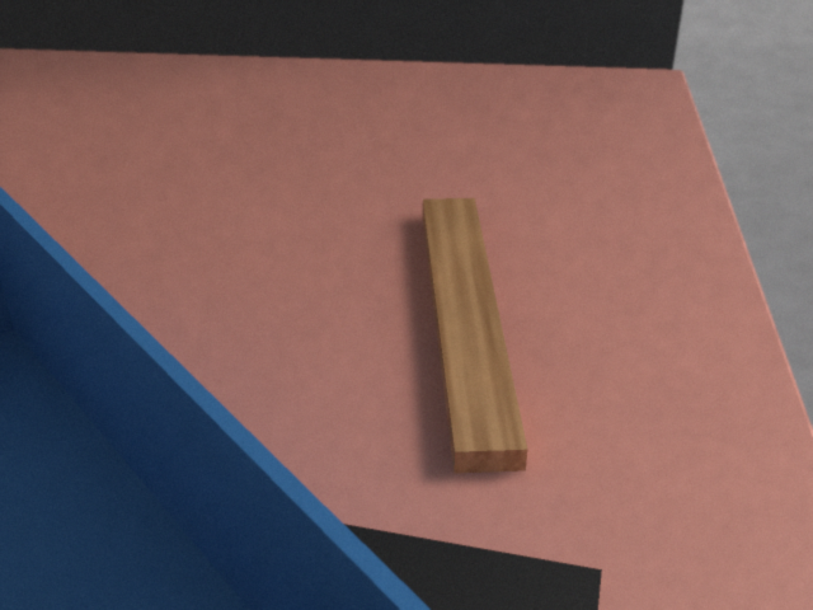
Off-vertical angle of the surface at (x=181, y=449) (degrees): 0
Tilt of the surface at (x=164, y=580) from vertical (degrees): 90
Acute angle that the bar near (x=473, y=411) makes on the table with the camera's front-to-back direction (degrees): 3
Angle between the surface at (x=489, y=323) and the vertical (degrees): 90
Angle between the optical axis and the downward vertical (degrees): 54
